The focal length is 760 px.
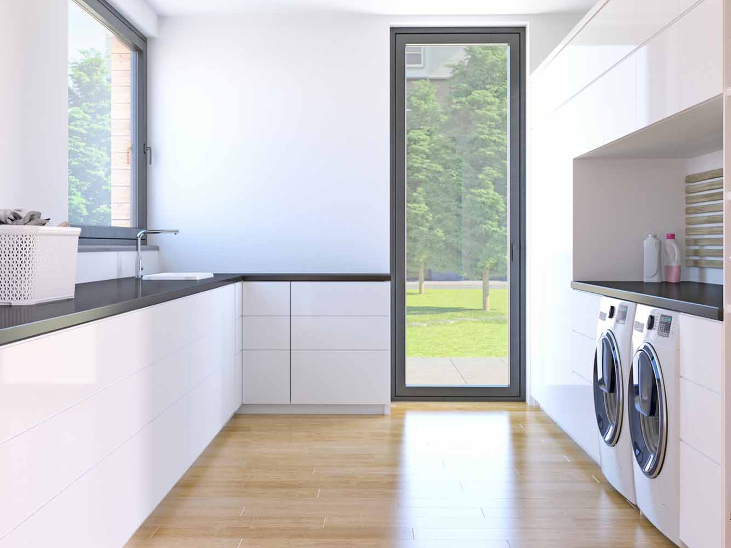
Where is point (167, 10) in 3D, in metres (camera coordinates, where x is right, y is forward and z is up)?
(-1.25, 4.69, 1.66)

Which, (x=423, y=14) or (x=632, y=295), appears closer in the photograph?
(x=632, y=295)

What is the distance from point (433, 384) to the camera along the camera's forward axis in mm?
5023

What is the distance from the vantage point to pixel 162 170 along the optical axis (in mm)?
4896

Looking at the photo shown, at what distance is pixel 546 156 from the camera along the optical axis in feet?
14.6

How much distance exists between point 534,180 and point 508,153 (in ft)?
1.06

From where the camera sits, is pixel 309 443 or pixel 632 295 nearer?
pixel 632 295

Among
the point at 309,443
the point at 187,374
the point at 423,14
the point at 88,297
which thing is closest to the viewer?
the point at 88,297

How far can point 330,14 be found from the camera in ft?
15.8

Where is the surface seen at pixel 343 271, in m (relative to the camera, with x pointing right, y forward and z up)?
(-0.14, 4.94, 0.02)

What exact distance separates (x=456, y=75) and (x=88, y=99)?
2.37 meters

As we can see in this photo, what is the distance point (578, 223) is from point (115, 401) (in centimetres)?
252

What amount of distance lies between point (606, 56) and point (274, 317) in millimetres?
2369

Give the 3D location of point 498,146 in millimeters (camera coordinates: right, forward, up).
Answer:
(878, 4993, 842)

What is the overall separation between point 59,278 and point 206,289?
1.18 m

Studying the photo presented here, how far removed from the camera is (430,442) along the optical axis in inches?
156

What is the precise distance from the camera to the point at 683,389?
2.45 m

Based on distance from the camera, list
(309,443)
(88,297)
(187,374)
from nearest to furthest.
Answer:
(88,297)
(187,374)
(309,443)

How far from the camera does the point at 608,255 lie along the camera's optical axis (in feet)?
12.7

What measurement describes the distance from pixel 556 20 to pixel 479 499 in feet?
10.3

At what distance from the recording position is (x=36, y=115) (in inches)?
121

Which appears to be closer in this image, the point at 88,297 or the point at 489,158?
the point at 88,297

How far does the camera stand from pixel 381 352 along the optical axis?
456cm
